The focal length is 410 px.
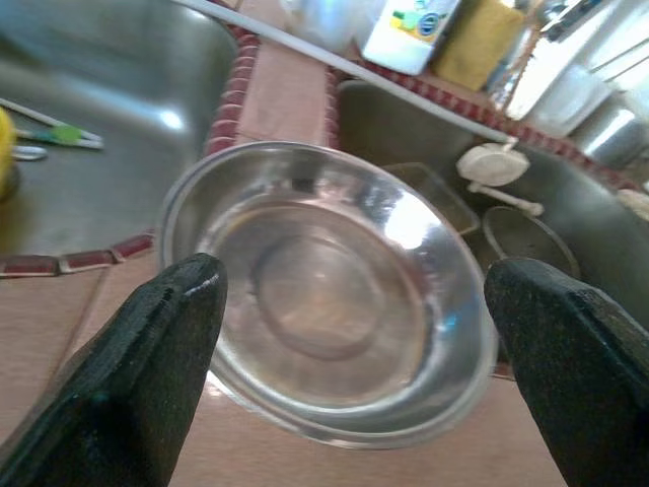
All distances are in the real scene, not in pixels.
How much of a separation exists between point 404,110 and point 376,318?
0.29m

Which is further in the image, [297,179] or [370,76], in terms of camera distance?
[370,76]

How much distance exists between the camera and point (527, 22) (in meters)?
0.44

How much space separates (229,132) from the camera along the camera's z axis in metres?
0.27

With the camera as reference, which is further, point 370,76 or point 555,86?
point 555,86

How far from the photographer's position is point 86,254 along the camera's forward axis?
17.8cm

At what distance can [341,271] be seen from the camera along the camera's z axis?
0.725 ft

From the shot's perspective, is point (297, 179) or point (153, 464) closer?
point (153, 464)

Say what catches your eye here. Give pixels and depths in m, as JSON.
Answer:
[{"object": "steel bowl", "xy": [326, 288], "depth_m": 0.209}]

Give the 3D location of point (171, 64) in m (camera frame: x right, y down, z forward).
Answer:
(-0.151, -0.171, 0.404)

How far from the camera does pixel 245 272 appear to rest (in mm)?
197

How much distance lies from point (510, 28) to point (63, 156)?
489 millimetres

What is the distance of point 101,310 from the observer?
160 millimetres

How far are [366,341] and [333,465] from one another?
0.06 meters

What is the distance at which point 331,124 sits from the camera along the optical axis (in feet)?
1.04

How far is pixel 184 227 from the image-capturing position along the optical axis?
6.40 inches

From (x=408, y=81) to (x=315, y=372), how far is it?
1.182ft

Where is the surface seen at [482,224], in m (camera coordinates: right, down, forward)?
(0.194, -0.014, 0.495)
